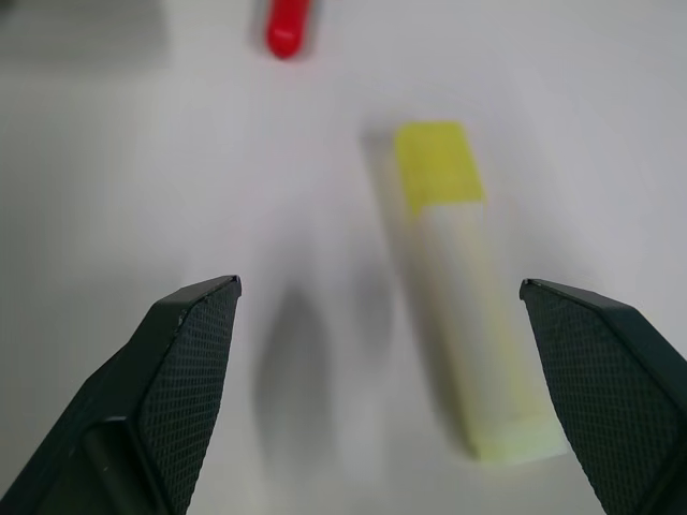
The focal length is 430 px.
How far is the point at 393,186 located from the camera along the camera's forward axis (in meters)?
0.174

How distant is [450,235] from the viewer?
15.8 centimetres

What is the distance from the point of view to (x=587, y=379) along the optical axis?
0.075m

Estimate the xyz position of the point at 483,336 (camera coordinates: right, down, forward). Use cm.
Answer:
(4.8, 2.6, 14.0)

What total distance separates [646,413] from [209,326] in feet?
0.240

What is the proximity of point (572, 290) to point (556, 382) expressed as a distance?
0.064ft

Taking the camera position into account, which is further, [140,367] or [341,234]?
[341,234]

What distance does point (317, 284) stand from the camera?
0.495 feet

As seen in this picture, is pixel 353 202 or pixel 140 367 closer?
pixel 140 367

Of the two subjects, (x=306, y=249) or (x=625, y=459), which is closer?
(x=625, y=459)

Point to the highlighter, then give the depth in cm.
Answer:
(463,299), 15.1 cm

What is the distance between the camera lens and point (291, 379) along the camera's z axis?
0.134 m

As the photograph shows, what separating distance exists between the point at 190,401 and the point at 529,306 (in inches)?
3.01

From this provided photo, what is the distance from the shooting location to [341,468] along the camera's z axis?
0.124 m

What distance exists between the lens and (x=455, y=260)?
15.6cm

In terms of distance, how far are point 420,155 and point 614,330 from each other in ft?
0.353

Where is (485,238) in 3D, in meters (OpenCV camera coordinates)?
(0.058, -0.007, 0.168)

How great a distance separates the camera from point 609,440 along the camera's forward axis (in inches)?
2.70
